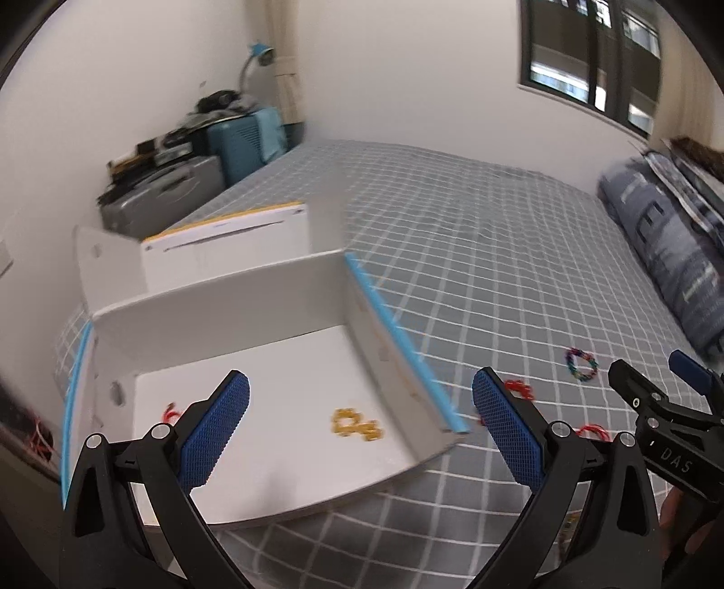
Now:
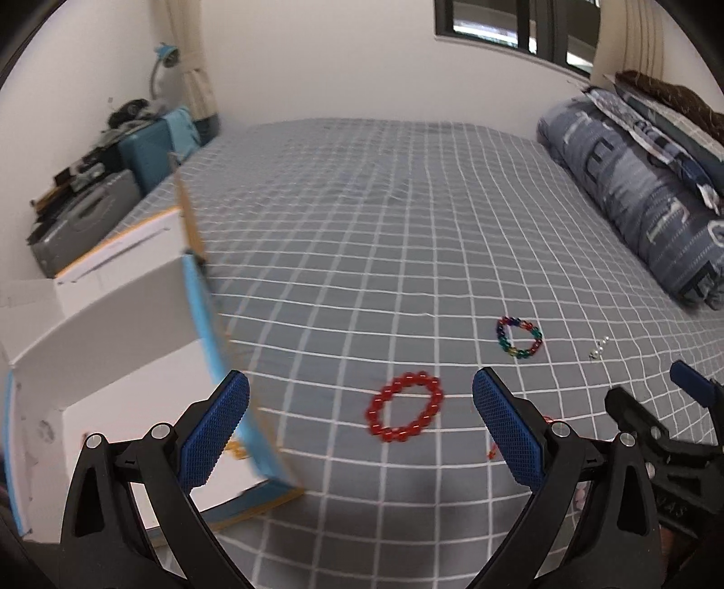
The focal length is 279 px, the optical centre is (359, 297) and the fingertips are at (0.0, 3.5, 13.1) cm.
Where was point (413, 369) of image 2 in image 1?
[512, 378]
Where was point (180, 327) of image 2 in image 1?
[309, 318]
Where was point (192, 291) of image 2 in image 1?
[367, 284]
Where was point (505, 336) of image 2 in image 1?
[572, 363]
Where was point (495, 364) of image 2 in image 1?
[565, 382]
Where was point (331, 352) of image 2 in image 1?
[448, 357]
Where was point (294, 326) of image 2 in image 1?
[415, 332]
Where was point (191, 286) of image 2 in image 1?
[364, 280]
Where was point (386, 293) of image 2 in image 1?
[486, 317]
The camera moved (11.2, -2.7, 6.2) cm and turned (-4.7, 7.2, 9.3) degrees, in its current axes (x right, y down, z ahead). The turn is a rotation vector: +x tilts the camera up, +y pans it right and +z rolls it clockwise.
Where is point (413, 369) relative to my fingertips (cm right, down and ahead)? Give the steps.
In image 1: (512, 378)
Lens distortion: too large to triangulate
Depth by eye ≈ 28.3 cm
Right of the camera ≈ 5.7 cm
Down from the camera ≈ 7.5 cm
From the fingertips = (right, down, depth) − fingertips = (5.7, 7.5, 28.3) − (0.0, 3.5, 13.1) = (5.7, 4.0, 15.2) cm
Between the fingers? no
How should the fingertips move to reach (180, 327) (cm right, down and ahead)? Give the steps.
In image 1: (309, 318)
Lens distortion: too large to triangulate
Depth by eye ≈ 28.2 cm
Right of the camera ≈ -21.5 cm
Down from the camera ≈ 3.6 cm
From the fingertips = (right, down, depth) − fingertips = (-21.5, 3.6, 28.2) − (0.0, 3.5, 13.1) = (-21.5, 0.1, 15.1) cm
Between the fingers? no
